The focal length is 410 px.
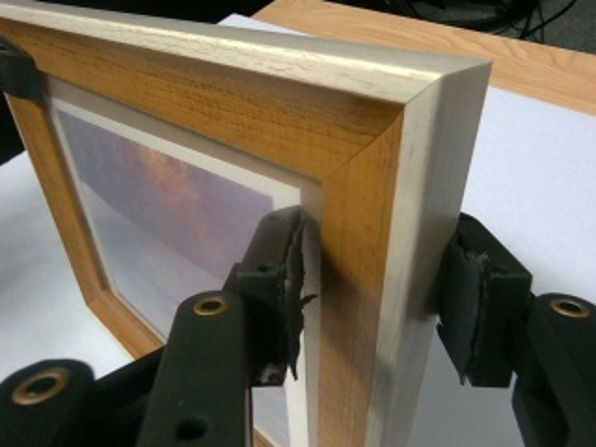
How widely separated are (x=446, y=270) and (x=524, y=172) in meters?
0.217

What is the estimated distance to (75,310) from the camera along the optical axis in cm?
32.2

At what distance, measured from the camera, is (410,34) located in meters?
0.447

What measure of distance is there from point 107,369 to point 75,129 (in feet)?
0.517

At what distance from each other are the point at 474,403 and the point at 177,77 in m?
0.191

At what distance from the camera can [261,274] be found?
7.2cm

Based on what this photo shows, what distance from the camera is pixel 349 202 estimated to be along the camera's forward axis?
84 mm

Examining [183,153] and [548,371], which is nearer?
[548,371]

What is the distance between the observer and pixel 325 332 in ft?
0.345

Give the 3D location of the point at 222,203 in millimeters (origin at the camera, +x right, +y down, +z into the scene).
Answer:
(-27, -7, 148)

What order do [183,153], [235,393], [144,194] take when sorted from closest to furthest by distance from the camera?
[235,393] → [183,153] → [144,194]

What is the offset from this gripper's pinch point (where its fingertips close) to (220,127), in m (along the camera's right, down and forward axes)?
(-0.038, -0.033, 0.002)

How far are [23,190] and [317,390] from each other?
0.463 m

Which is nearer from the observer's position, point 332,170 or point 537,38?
point 332,170

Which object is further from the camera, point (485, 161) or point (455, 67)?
point (485, 161)

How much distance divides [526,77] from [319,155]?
13.68 inches

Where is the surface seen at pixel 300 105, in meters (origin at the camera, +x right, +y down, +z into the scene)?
(0.001, -0.025, 0.085)

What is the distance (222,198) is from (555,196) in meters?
0.214

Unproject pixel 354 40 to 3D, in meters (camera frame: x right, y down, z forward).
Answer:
(0.068, -0.219, 0.477)

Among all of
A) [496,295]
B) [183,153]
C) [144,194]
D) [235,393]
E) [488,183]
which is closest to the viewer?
[235,393]

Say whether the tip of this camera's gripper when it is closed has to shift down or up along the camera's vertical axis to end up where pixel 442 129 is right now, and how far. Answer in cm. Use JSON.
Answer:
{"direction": "up", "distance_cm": 2.2}

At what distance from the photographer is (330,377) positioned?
0.110m

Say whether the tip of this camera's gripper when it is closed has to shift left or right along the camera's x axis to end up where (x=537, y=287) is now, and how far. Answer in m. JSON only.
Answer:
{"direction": "right", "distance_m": 0.116}

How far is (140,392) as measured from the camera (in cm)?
6.7

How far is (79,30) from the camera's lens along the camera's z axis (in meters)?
0.157

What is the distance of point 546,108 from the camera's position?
29.0 centimetres

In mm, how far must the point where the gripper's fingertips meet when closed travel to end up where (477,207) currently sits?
179
